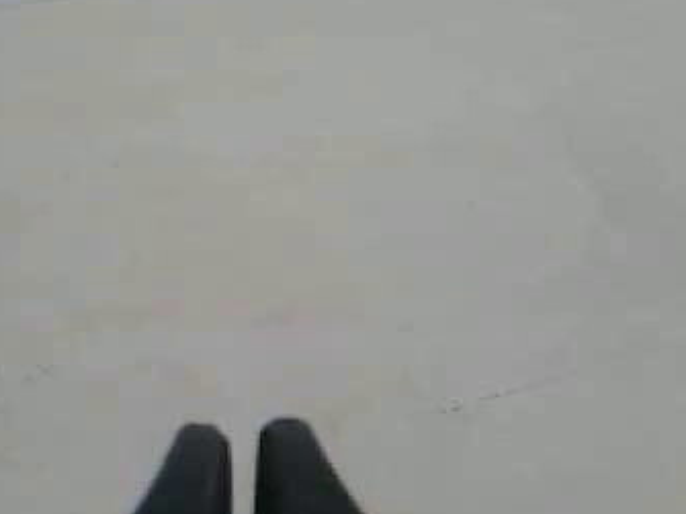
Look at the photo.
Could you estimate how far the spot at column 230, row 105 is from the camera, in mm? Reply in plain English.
In camera coordinates, the spot at column 230, row 105 has a depth of 510mm.
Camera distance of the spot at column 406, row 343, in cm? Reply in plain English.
The distance between the lens and the spot at column 406, row 343 is 35.9cm.
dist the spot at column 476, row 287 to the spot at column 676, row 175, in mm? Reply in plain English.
distance from the spot at column 476, row 287 to the spot at column 676, row 175 is roughly 105mm
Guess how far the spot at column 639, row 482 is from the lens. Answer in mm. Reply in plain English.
From the viewpoint of this photo, the spot at column 639, row 482 is 306mm away.
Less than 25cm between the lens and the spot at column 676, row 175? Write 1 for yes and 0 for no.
0
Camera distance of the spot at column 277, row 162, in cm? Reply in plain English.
The spot at column 277, row 162 is at a depth of 46.1cm.
